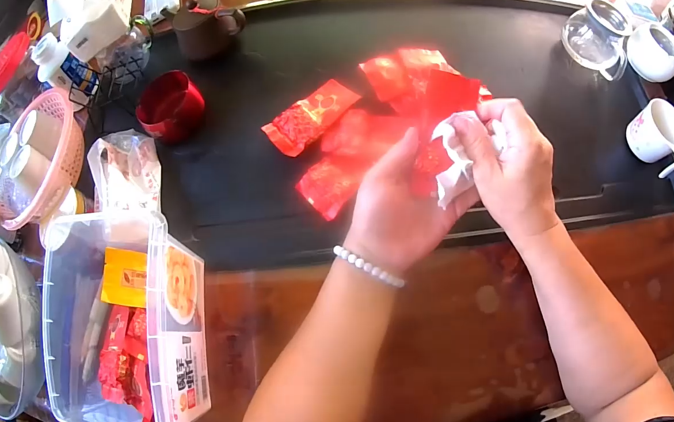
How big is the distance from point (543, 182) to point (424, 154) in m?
0.106

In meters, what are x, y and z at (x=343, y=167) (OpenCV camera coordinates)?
(0.007, -0.046, 0.375)

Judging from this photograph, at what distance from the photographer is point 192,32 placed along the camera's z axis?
419 mm

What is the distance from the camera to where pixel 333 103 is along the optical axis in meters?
0.408

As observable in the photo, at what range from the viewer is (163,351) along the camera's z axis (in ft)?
0.756

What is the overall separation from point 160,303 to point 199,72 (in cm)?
36.0

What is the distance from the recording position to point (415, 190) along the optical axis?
29.3cm

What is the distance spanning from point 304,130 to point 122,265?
9.83 inches

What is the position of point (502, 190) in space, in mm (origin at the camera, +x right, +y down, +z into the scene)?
(137, -18, 272)

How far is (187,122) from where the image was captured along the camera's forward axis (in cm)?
41.4

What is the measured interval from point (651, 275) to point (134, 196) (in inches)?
24.08

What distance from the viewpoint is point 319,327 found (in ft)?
0.886

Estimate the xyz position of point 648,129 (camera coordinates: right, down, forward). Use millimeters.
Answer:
(389, -111, 314)

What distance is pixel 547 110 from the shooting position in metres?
0.396

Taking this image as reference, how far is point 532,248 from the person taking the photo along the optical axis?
0.893ft

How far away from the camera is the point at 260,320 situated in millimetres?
344
